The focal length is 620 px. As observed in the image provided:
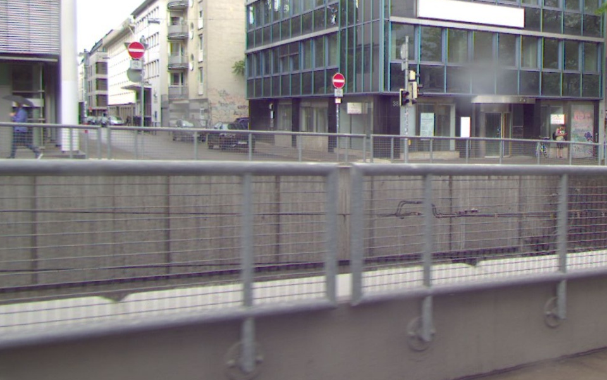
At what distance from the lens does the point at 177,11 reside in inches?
2360

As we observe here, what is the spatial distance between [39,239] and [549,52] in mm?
33074

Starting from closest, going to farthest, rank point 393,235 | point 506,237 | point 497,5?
point 393,235, point 506,237, point 497,5

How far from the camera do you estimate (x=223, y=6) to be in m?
52.9

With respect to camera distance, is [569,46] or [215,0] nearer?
[569,46]

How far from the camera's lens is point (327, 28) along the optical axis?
3067 centimetres

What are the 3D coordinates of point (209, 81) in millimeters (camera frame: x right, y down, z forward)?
(-7860, -8859, 53151)

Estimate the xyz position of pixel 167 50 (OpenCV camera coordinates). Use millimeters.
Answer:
(-12864, -12871, 60266)

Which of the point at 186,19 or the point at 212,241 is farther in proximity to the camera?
the point at 186,19

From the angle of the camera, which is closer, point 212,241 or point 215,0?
point 212,241

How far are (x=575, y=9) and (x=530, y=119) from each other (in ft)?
20.8

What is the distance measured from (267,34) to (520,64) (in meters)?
15.6

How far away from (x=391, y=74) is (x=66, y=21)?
12951 mm

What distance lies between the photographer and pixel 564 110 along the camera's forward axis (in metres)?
32.1

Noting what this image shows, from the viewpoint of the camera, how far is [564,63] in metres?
34.5

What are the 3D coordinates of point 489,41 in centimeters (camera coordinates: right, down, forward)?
(899, -686, 2892)

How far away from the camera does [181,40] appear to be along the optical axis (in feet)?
197

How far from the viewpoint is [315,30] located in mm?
31426

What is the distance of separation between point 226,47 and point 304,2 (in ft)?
68.7

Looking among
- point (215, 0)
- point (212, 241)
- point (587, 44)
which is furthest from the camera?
point (215, 0)

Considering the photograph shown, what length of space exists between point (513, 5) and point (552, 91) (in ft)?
16.6

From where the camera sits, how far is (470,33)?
2813cm

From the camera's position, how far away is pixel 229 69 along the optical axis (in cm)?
5368
